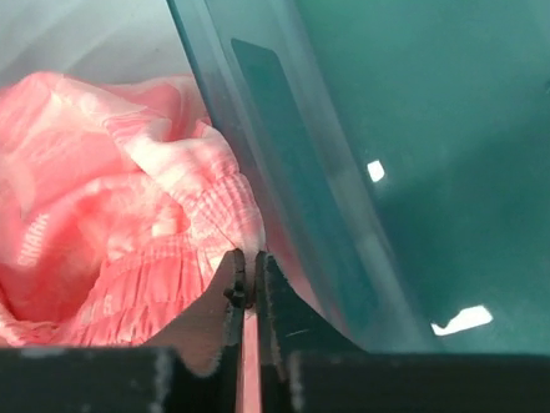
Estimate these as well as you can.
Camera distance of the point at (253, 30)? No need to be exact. ~248 mm
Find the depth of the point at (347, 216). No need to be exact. ~244 mm
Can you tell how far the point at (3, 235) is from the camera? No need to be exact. ~216 mm
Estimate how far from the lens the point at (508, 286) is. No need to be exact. ~229 mm
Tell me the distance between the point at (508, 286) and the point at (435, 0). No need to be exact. ~137 mm
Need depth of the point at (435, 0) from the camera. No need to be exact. ~228 mm
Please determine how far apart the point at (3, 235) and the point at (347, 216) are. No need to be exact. ~162 mm
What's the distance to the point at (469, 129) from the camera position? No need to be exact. ~228 mm
